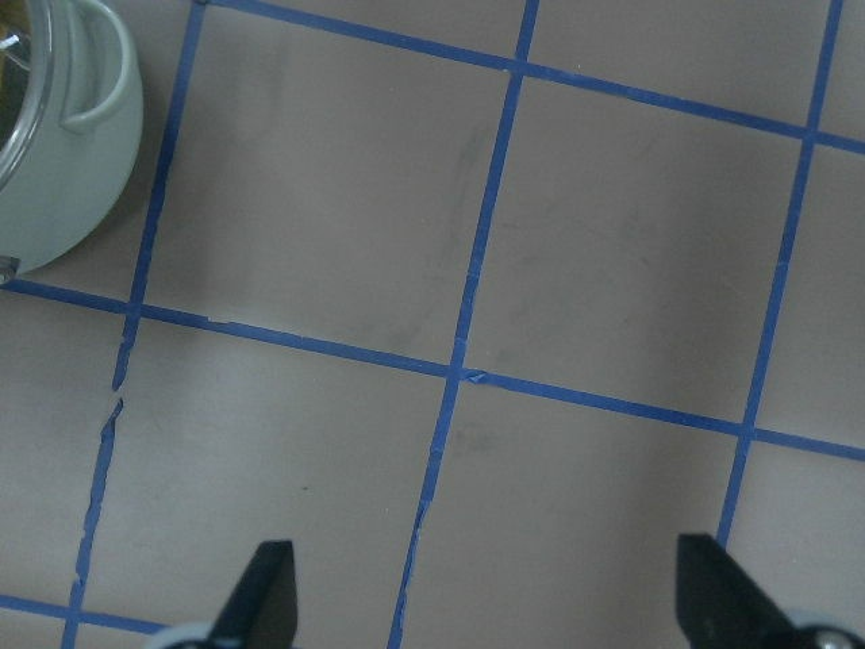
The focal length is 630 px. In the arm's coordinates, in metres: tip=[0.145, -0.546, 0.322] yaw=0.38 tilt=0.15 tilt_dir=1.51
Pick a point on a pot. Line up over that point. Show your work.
Pot: pixel (70, 80)
Spot straight below the gripper: (429, 415)
Gap right in the image ≈ -0.197 m
Gap up in the image ≈ 0.202 m
Image right, in the arm's axes = (cos(yaw), sin(yaw)) = (cos(0.38), sin(0.38)) = (0.929, 0.371)
Image up, in the arm's axes = (-sin(yaw), cos(yaw)) = (-0.371, 0.929)
Move = gap right × image right + gap up × image up = -0.197 × (0.929, 0.371) + 0.202 × (-0.371, 0.929) = (-0.258, 0.115) m
Target = tip + move = (0.145, -0.546) + (-0.258, 0.115) = (-0.113, -0.431) m
Distance to move = √((-0.258)² + 0.115²) = 0.282 m
Lined up to begin with (within 0.02 m)? 0.282 ≥ 0.02, so no
